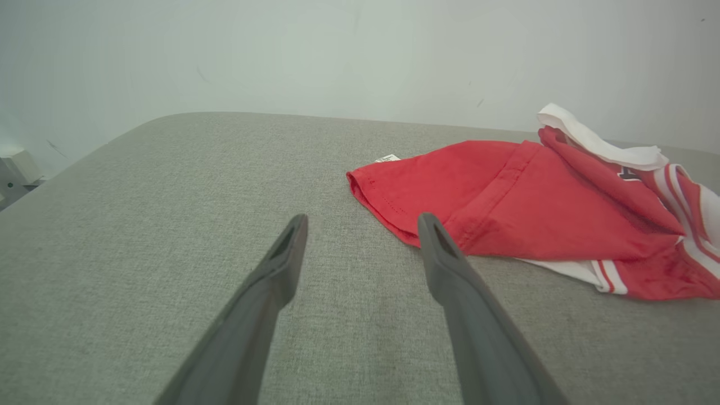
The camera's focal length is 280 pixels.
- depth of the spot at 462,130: 40.6 cm.
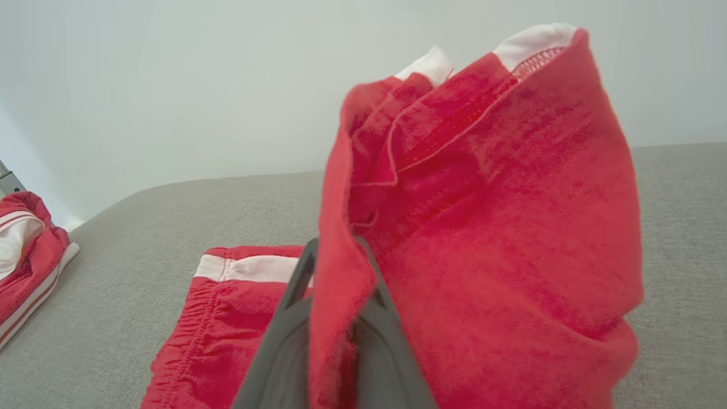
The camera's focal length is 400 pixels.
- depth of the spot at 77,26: 69.7 cm.
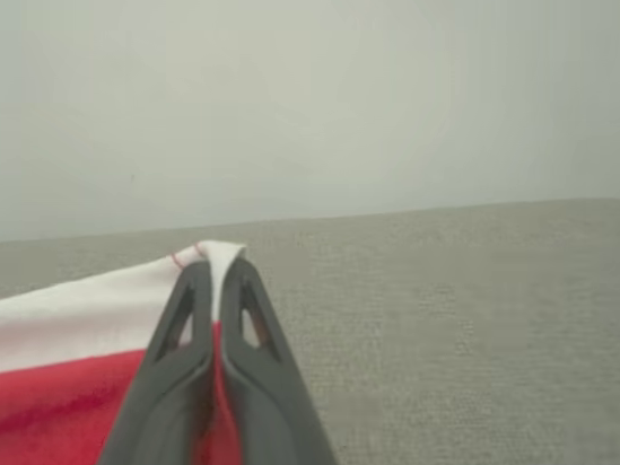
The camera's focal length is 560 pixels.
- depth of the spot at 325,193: 61.3 cm.
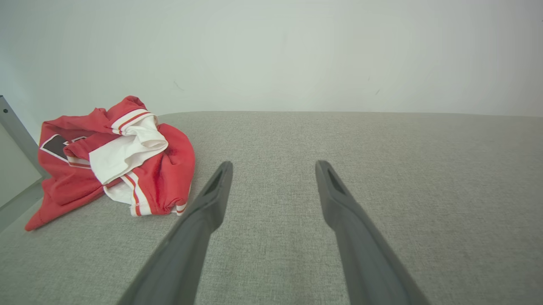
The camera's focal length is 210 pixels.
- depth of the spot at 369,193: 23.1 cm.
